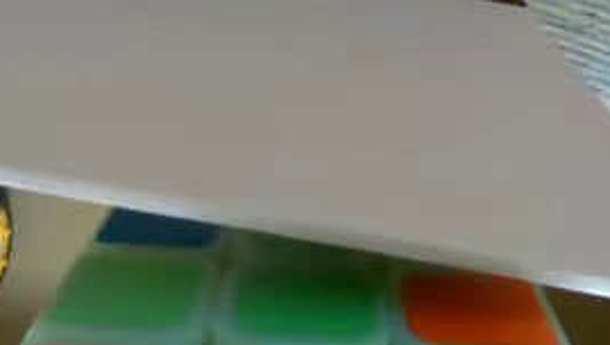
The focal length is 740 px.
The depth of the point at x=75, y=207 is 19.0 centimetres.
Measured from the camera, the point at x=486, y=114 is 10.4 centimetres away.
Between the point at x=289, y=321 and the point at x=486, y=114, the distance is 4.2 centimetres.
